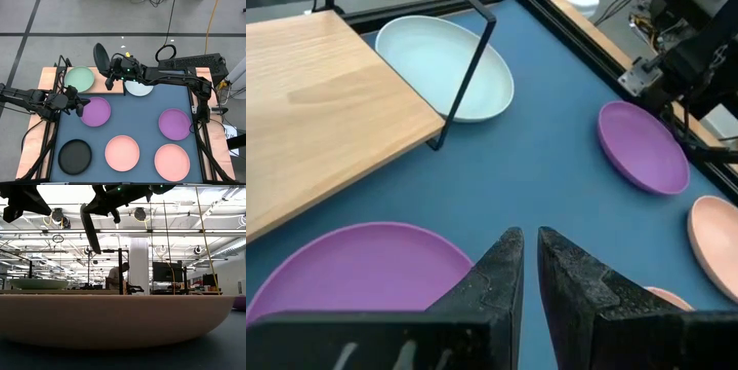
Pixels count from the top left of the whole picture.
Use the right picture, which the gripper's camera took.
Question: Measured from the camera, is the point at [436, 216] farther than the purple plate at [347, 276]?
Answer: Yes

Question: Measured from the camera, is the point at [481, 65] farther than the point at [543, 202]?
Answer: Yes

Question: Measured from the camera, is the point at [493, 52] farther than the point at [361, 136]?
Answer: Yes

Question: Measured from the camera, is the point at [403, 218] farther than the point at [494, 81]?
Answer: No

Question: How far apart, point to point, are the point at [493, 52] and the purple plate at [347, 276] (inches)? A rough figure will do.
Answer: 15

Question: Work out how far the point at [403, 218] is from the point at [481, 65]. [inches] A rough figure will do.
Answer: 11

